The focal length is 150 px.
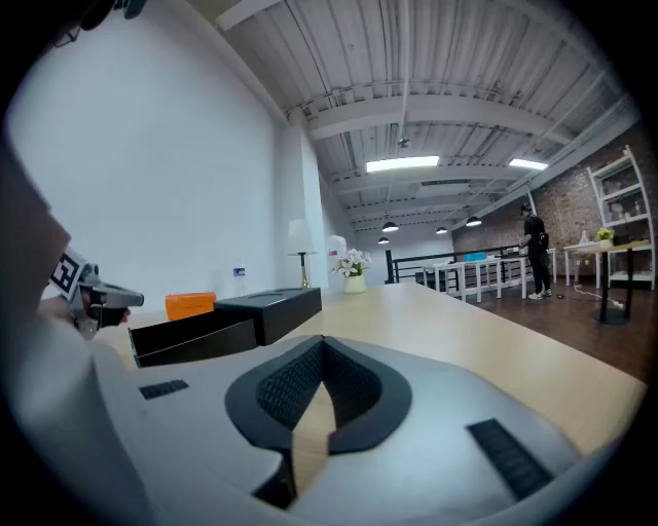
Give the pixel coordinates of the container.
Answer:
(269,306)

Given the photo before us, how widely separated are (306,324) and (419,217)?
16.067 feet

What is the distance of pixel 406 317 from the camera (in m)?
0.301

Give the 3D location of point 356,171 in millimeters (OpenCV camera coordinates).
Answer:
(547, -1805, 2821)

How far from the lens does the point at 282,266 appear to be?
1.334 metres

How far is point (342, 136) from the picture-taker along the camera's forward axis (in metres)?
1.937

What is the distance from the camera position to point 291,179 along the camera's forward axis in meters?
1.363

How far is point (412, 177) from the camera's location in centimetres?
272.2

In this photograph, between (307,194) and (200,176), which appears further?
(307,194)

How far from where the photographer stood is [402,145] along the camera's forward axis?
5.272 feet

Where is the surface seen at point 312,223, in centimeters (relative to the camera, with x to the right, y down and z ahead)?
(-16.1, -36.5, 146.1)

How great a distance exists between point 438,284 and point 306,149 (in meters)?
2.673

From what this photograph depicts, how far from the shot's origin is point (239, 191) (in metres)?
0.899

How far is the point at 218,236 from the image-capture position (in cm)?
74.7

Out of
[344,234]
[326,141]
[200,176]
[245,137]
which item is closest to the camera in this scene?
[200,176]

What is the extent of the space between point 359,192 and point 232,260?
3.527m

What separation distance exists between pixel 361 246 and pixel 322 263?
3.123 m

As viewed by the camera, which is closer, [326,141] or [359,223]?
[326,141]
